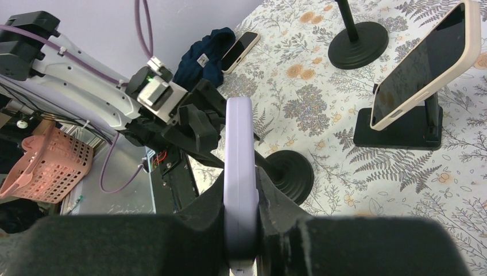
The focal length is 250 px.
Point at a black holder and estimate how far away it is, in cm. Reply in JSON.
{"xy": [359, 44], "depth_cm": 47.6}
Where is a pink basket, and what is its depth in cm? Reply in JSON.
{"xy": [53, 166], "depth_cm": 85.4}
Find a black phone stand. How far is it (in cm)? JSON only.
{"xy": [413, 133], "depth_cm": 35.7}
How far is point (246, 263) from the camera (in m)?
0.088
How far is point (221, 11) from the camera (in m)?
0.821
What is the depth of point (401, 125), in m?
0.372
